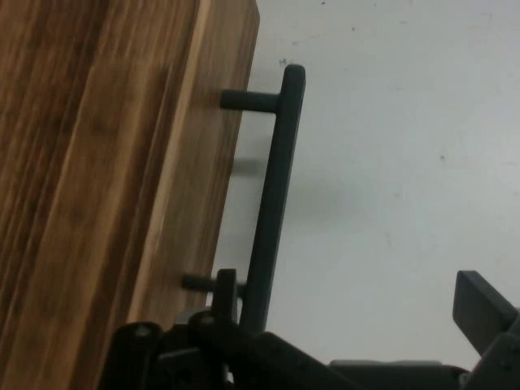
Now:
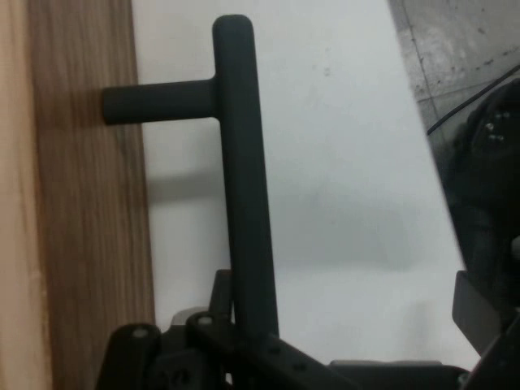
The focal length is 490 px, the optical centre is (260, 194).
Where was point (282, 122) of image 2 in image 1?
out of view
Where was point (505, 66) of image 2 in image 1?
out of view
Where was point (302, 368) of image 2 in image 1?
on the gripper
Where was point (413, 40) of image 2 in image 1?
out of view
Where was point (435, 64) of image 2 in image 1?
out of view
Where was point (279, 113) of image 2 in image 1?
out of view
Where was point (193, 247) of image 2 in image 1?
out of view
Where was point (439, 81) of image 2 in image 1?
out of view
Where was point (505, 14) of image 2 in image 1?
out of view
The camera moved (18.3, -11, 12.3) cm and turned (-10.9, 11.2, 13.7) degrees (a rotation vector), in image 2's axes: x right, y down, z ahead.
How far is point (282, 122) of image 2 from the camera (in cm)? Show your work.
Match in image 1: out of view, so can't triangulate
Depth by eye ≈ 24.6 cm
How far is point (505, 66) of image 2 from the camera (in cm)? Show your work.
Match in image 1: out of view, so can't triangulate
Depth by eye ≈ 82.8 cm
